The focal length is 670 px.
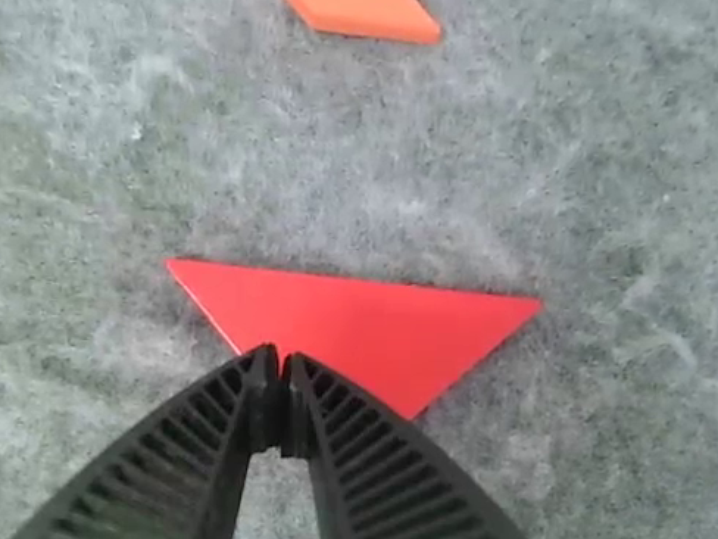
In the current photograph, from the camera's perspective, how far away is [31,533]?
7.8cm

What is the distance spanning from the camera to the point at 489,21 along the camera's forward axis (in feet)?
0.627

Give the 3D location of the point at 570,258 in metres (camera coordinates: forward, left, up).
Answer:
(0.182, -0.056, 0.003)

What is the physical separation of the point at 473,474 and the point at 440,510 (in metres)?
0.088

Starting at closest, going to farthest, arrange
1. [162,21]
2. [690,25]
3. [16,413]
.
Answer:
[16,413] < [162,21] < [690,25]

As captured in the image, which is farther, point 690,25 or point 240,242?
point 690,25

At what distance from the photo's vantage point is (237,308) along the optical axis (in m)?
0.161

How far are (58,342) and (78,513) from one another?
0.285 feet

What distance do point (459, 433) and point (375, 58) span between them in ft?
0.336

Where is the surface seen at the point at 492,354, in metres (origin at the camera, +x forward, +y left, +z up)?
(0.176, -0.034, -0.022)

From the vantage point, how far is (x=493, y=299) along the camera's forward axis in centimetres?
17.1

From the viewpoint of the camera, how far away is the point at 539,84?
0.622ft

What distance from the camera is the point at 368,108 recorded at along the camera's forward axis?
0.182m

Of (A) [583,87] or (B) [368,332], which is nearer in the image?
(B) [368,332]

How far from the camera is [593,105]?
191 millimetres

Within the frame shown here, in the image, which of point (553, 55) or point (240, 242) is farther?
point (553, 55)

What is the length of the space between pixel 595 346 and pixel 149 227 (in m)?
0.119

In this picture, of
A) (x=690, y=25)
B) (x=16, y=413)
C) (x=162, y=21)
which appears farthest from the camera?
(x=690, y=25)

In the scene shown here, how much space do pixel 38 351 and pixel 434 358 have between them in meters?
0.097

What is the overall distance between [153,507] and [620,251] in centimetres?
14.2

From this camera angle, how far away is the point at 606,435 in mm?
177

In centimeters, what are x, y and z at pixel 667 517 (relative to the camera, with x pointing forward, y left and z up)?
(17.6, -7.7, -6.2)

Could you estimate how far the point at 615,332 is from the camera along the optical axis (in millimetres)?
181
